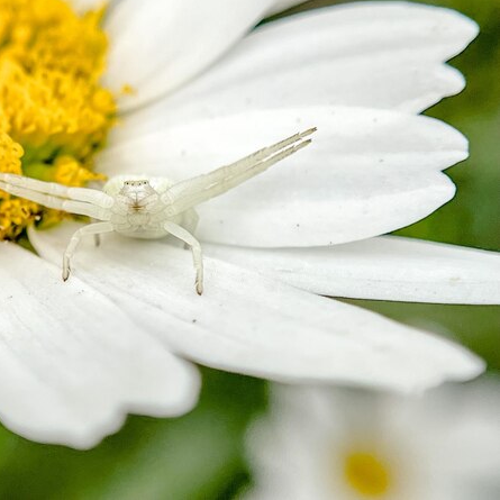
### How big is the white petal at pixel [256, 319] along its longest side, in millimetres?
24 mm.

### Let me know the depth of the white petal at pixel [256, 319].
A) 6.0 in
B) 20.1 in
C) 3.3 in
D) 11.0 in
C) 3.3 in

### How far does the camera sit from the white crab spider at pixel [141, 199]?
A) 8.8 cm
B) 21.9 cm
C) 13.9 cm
A) 8.8 cm

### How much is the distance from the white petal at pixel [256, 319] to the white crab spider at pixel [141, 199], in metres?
0.010 m.

